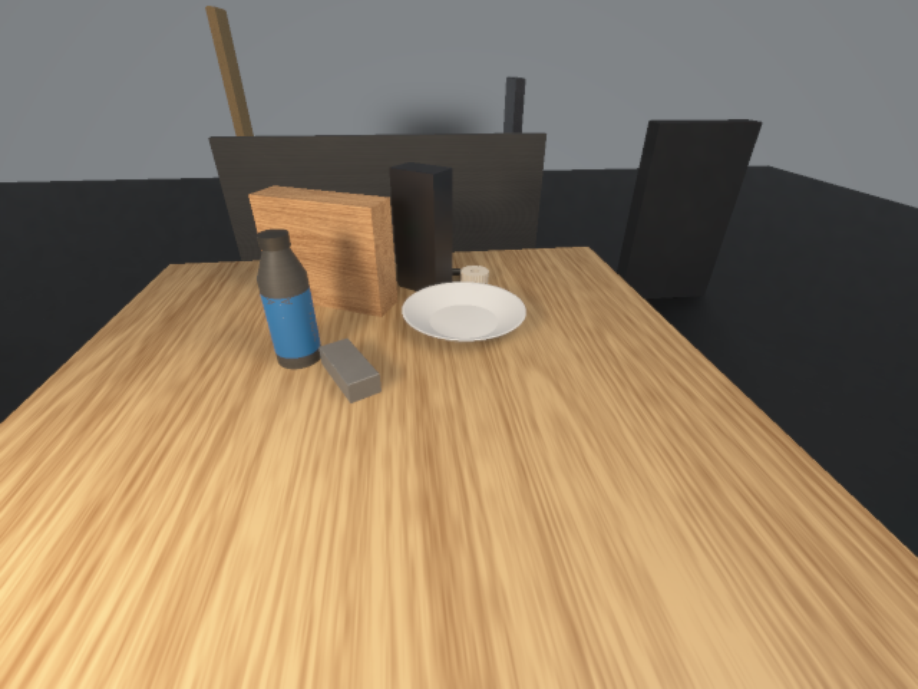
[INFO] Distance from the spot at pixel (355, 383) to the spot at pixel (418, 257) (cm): 26 centimetres
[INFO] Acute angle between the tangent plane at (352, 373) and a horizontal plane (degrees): 1 deg
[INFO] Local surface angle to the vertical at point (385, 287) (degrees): 1 deg
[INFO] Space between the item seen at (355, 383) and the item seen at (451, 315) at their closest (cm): 7 centimetres
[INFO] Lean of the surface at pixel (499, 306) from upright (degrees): 61 deg
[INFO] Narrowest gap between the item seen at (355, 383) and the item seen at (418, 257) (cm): 18 centimetres
